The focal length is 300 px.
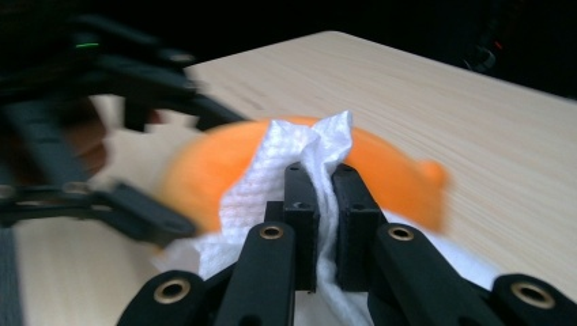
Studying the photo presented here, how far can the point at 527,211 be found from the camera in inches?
9.68

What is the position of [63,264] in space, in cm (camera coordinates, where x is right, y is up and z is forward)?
(-16.1, -7.3, 21.0)

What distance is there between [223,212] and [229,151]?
1.39 inches

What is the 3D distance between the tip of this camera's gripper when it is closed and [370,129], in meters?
0.25

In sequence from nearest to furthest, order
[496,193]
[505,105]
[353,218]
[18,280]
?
1. [353,218]
2. [18,280]
3. [496,193]
4. [505,105]

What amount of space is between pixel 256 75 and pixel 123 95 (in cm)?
32.4

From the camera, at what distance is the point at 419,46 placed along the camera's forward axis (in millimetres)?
1594

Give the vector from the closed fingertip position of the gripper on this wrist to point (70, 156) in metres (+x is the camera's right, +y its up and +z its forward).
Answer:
(-0.094, 0.009, 0.003)

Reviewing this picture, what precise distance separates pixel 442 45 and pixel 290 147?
1.79 meters

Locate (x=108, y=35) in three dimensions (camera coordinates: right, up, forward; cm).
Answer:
(-9.4, 6.6, 15.3)

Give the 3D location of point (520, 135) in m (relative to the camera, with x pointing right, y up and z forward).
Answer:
(0.266, 0.032, 0.336)

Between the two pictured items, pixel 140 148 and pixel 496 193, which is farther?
pixel 140 148

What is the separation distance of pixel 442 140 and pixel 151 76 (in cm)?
29.8

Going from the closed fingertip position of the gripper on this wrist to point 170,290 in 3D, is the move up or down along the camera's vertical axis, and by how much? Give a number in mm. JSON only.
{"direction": "down", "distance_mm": 18}

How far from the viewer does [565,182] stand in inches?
10.75

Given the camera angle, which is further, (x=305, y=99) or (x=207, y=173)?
(x=305, y=99)

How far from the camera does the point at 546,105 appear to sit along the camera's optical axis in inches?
15.37

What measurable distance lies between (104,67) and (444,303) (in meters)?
0.17

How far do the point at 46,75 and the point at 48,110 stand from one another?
1.6cm

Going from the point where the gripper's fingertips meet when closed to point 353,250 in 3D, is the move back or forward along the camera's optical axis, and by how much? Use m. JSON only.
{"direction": "back", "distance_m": 0.037}

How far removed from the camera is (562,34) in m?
1.36

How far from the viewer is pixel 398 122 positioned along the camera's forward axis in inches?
14.01

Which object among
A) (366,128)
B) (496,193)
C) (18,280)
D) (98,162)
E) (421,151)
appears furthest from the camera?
(366,128)

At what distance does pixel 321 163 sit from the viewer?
0.313 ft

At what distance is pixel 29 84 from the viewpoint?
4.90 inches

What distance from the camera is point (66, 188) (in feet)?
0.35

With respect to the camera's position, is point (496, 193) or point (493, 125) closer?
point (496, 193)
